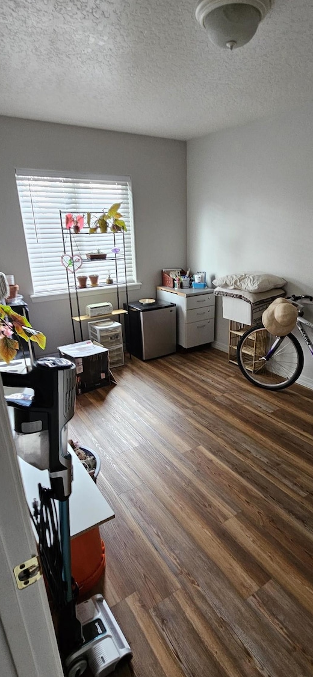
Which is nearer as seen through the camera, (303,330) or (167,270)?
(303,330)

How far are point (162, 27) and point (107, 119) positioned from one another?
1.71 m

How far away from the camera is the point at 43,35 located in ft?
5.95

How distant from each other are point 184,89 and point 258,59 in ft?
2.10

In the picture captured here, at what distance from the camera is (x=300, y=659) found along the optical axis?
1.16 metres

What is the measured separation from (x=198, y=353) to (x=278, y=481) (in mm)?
2292

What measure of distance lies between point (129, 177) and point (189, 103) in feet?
4.06

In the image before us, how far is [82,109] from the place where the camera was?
3.01 meters

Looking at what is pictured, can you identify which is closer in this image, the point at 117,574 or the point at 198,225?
the point at 117,574

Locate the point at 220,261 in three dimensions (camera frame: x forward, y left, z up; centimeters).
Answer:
(411, -78, 92)

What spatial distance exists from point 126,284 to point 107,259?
0.38m

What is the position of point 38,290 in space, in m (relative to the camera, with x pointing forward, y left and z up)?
(3.72, 1.26, 0.50)

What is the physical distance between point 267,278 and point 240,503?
6.85 ft

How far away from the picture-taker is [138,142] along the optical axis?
394 centimetres

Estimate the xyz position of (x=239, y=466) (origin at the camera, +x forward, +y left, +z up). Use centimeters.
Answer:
(215, -54, -85)

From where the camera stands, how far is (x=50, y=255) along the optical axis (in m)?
3.72

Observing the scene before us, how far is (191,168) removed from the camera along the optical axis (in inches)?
168

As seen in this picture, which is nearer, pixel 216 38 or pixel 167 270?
pixel 216 38

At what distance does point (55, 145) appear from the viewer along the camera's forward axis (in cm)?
347

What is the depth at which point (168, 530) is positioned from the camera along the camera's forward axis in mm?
1703

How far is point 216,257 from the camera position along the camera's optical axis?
4.15m

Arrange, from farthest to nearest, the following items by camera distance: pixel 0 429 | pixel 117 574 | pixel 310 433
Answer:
1. pixel 310 433
2. pixel 117 574
3. pixel 0 429

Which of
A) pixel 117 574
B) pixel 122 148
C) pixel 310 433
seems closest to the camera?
pixel 117 574
